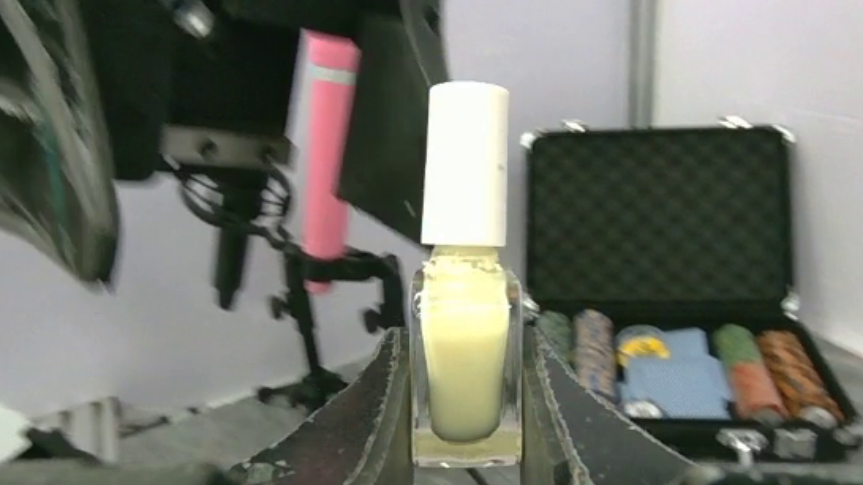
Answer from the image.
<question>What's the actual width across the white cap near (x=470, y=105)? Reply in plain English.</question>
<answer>I'd put it at 15 mm.</answer>
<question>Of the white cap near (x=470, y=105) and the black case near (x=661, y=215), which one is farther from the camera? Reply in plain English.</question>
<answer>The black case is the farther one.</answer>
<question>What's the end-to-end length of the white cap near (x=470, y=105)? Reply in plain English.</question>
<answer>around 30 mm</answer>
